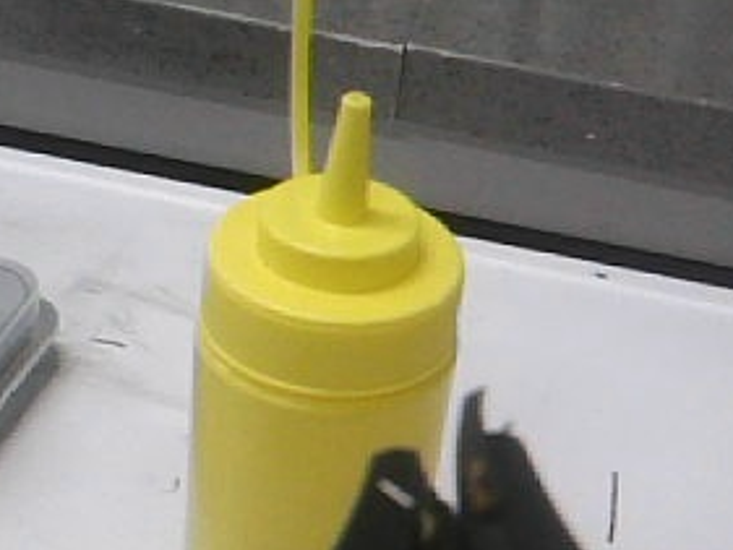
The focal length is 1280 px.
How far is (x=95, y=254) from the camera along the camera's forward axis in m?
0.582

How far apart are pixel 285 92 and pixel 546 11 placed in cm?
14.0

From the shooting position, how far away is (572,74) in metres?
0.569

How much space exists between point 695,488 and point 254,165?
0.874 feet

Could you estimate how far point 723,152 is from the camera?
0.565 meters

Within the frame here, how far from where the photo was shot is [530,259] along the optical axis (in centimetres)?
61.4

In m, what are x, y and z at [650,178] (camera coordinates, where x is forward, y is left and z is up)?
(0.587, -0.132, 0.045)

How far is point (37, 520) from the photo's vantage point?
44.1 centimetres

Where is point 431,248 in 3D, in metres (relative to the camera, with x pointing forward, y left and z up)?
(0.307, -0.016, 0.006)

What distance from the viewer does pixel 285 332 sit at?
0.285 m

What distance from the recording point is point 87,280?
22.19 inches

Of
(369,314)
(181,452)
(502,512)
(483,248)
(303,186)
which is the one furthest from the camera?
(483,248)

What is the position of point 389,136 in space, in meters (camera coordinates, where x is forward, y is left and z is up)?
(0.605, -0.011, 0.065)

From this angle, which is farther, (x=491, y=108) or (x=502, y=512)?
(x=491, y=108)

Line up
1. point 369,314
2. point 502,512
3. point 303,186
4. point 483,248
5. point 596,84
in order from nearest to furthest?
point 502,512, point 369,314, point 303,186, point 596,84, point 483,248

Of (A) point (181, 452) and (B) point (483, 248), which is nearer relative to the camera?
(A) point (181, 452)

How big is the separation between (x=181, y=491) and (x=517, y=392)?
5.82 inches

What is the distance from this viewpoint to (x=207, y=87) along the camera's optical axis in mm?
604

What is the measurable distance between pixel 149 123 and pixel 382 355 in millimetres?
373

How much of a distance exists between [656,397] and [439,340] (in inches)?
10.27

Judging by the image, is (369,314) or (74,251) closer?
(369,314)

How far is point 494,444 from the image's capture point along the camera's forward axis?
108 millimetres

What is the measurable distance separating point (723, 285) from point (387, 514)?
546 millimetres
